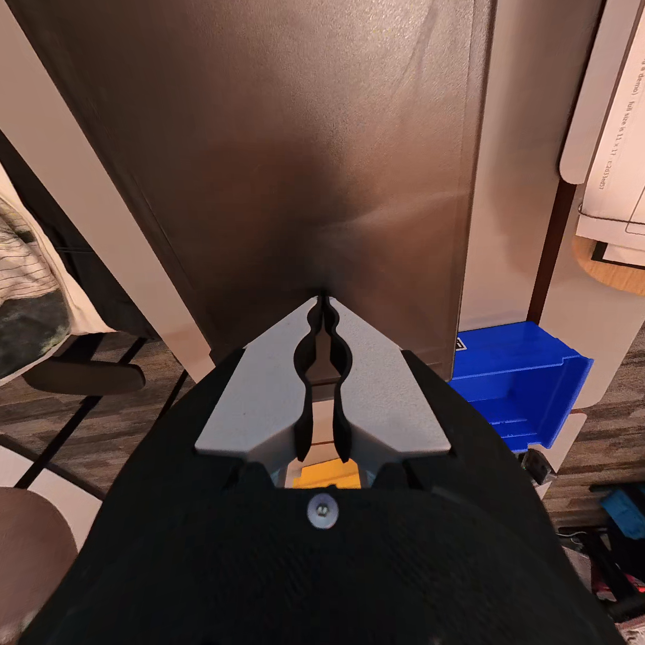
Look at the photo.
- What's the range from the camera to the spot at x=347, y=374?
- Roughly 8.5 centimetres from the viewpoint.
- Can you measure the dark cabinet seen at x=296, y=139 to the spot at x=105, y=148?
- The distance is about 8.0 centimetres.
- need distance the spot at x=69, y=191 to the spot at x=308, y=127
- Around 36.6 centimetres, point to point.
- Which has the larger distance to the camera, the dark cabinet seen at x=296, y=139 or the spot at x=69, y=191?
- The spot at x=69, y=191 is farther.
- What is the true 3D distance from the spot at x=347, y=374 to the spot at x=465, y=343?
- Roughly 38.9 centimetres in a straight line.
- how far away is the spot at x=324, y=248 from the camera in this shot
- 13.6 centimetres from the camera.
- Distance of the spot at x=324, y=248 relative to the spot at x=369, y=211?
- About 2.7 centimetres, straight-line.
